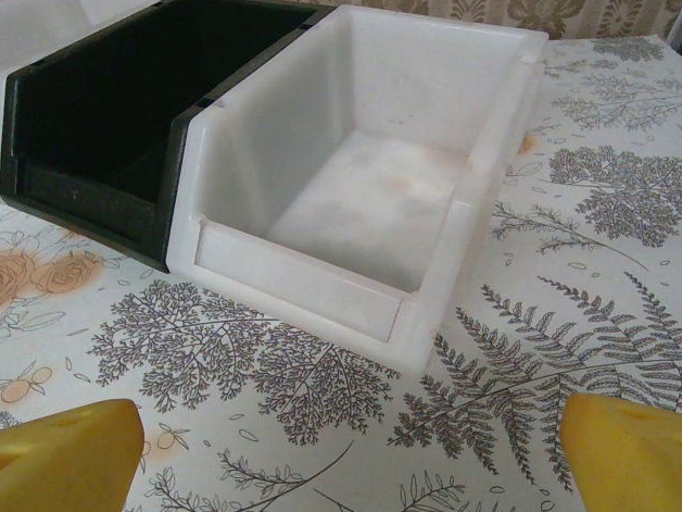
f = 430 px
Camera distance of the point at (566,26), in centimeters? It's about 39.6 cm away.
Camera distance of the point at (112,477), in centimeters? It's about 8.4 cm away.
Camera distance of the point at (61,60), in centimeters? It's about 22.9 cm away.
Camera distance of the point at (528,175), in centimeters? It's about 26.2 cm away.
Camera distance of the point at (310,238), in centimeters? It's about 23.6 cm away.
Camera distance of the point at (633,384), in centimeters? It's about 17.1 cm away.
